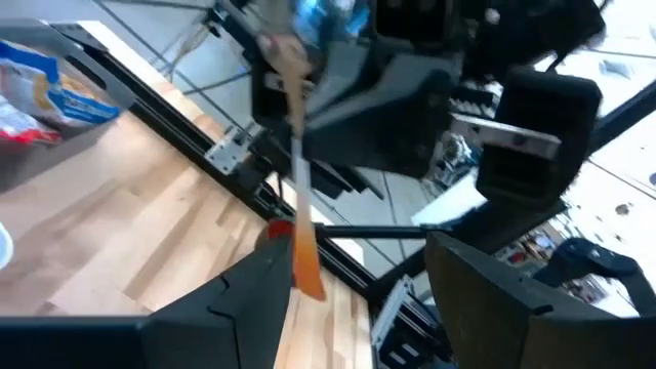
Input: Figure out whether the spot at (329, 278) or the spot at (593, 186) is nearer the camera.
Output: spot at (329, 278)
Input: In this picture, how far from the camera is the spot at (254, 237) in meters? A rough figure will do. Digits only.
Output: 0.58
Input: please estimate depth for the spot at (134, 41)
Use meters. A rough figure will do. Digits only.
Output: 2.24
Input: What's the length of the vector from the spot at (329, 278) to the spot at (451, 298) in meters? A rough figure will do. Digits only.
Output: 0.60
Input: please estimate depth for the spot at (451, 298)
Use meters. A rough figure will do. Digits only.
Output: 0.09
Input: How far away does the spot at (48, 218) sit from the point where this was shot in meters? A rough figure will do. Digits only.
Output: 0.34
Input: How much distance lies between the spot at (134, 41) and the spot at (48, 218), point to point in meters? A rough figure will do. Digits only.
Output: 2.40
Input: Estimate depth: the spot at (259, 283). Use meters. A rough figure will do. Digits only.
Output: 0.07
